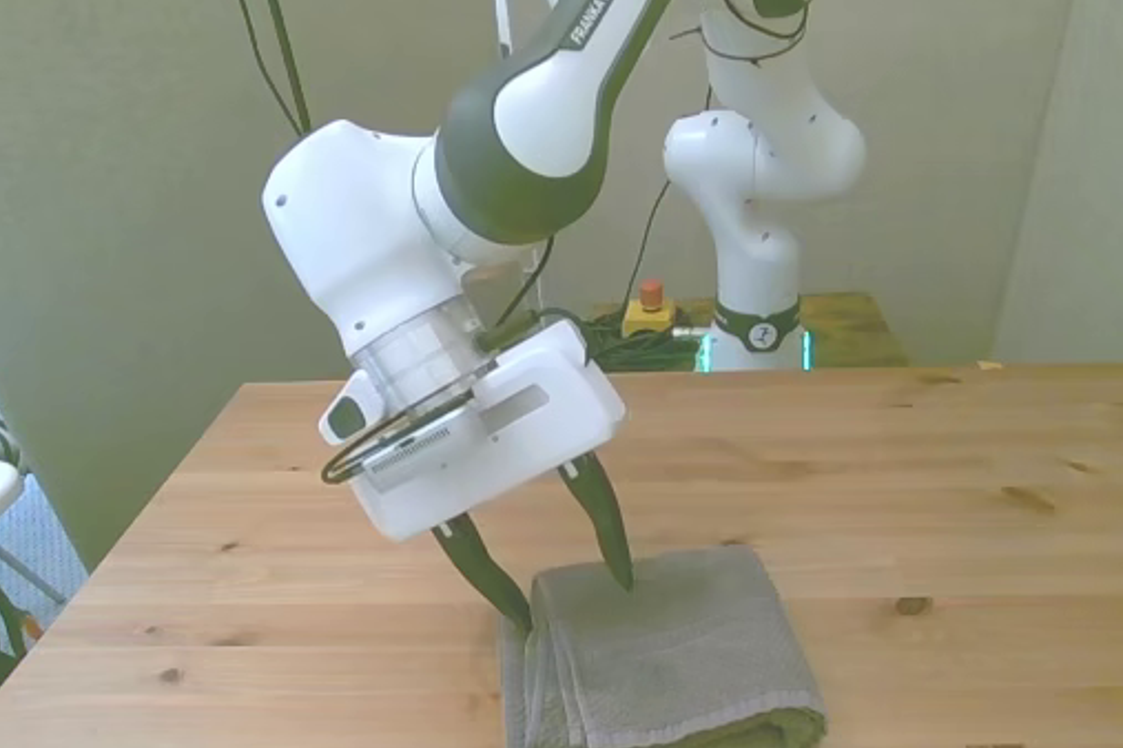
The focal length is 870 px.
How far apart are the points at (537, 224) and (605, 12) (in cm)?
15.4
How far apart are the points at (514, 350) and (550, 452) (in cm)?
6.9
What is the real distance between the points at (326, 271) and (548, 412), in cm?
15.8
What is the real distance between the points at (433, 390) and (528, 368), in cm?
6.0
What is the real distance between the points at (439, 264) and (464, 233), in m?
0.033
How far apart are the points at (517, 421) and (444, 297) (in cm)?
9.0
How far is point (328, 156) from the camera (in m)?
0.522
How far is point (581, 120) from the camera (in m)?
0.511
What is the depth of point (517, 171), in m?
0.488
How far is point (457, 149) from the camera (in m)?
0.492
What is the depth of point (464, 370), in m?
0.547
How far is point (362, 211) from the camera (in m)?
0.524
